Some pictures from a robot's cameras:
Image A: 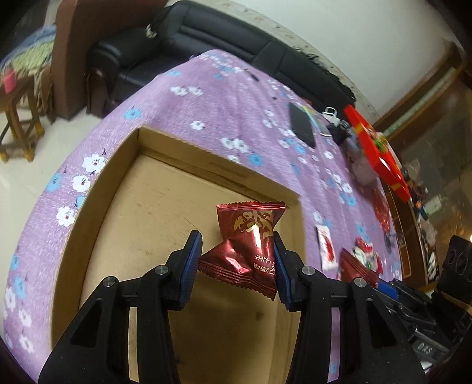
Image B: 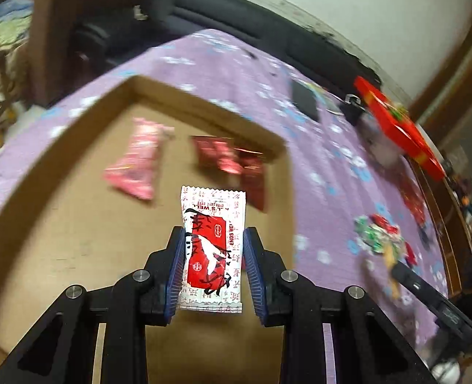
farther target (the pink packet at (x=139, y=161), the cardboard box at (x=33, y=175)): the pink packet
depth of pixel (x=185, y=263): 109mm
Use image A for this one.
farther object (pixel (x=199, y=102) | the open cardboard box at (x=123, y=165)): pixel (x=199, y=102)
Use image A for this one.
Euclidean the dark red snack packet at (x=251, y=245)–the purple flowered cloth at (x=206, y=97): 275mm
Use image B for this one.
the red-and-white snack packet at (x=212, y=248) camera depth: 114mm
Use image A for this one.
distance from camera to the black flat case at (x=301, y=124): 425mm
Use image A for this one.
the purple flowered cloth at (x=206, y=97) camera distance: 283mm
